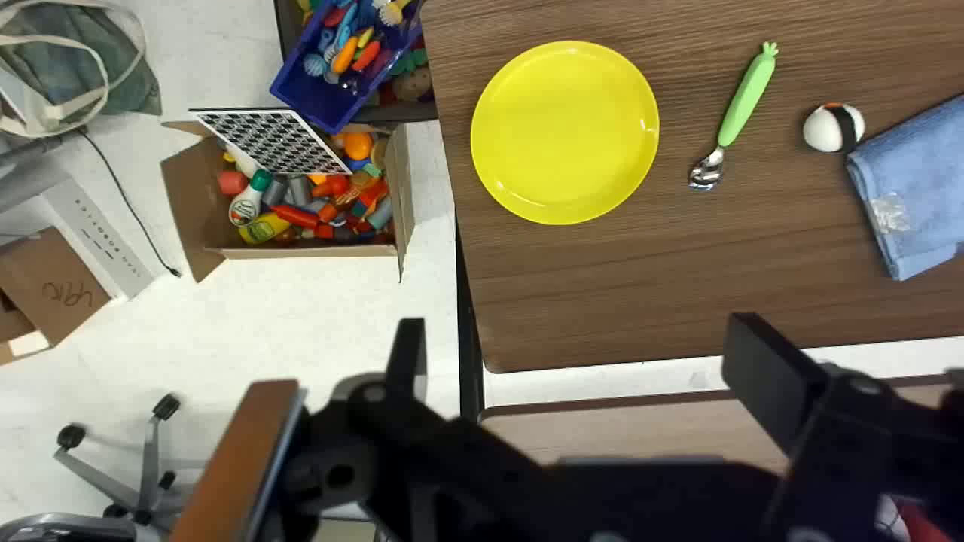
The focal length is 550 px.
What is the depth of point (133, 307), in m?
1.62
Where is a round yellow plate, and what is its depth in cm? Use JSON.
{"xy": [567, 115], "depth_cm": 55.8}
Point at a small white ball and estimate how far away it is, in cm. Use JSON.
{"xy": [822, 126], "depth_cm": 52.3}
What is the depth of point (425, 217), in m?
1.44
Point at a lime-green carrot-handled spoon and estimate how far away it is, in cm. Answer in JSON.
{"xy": [708, 170], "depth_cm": 56.8}
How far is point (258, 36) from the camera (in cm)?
122.2
